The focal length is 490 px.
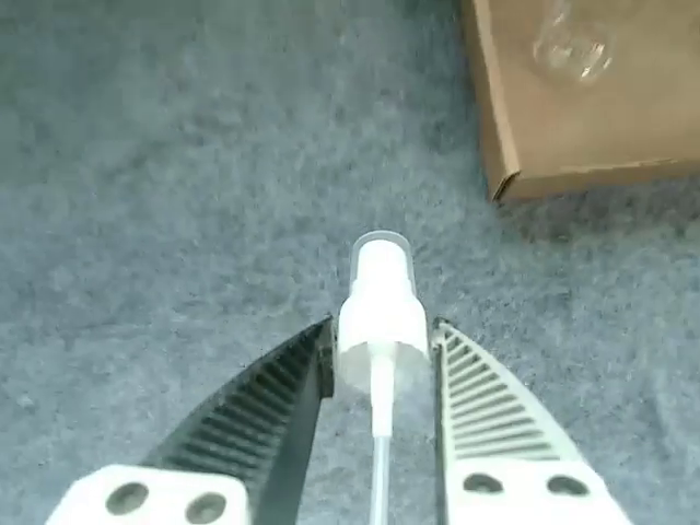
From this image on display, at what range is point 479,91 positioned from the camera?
0.224m

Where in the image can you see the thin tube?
(377, 439)

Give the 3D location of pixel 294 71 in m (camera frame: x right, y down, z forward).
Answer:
(-0.028, -0.096, 0.252)

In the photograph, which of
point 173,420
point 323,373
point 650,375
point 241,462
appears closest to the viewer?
point 241,462

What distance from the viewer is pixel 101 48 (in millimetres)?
267

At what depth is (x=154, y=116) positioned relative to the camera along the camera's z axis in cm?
25.9

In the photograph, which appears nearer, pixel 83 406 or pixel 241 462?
pixel 241 462

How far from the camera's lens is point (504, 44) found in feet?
0.777

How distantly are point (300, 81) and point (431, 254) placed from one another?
0.360 ft

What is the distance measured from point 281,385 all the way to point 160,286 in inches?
6.46

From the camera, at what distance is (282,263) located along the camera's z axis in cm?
24.2

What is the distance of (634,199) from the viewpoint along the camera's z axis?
225 mm

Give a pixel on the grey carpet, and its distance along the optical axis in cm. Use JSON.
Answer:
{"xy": [164, 164], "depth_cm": 25.5}

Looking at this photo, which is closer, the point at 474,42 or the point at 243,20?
the point at 474,42

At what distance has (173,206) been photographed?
252 millimetres

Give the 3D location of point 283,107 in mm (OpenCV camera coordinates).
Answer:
(-33, -77, 251)

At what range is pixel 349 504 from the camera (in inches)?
8.88

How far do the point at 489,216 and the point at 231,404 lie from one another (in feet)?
0.553

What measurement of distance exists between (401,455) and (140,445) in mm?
126
